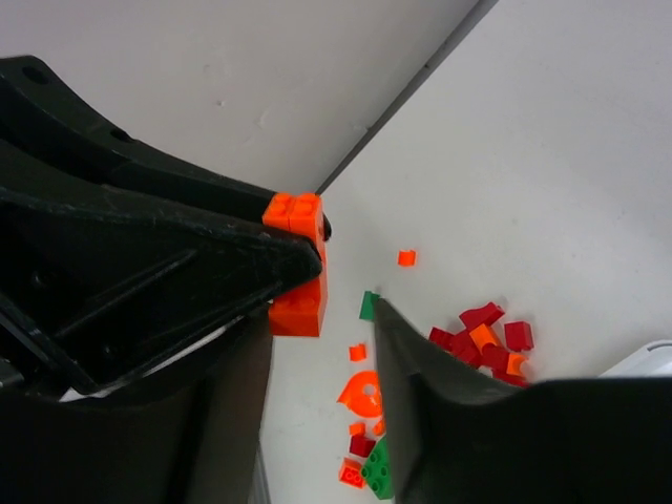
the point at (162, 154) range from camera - 146 millimetres
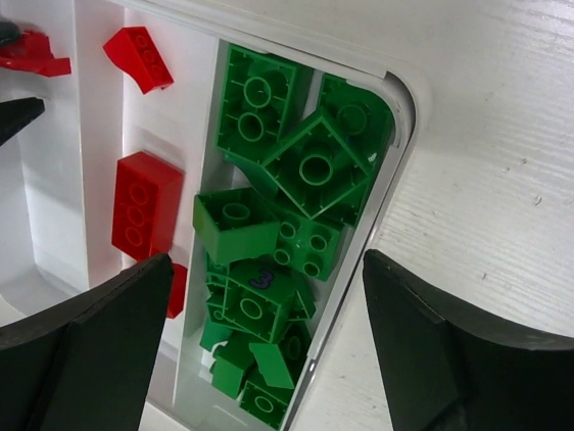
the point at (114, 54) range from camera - 200 millimetres
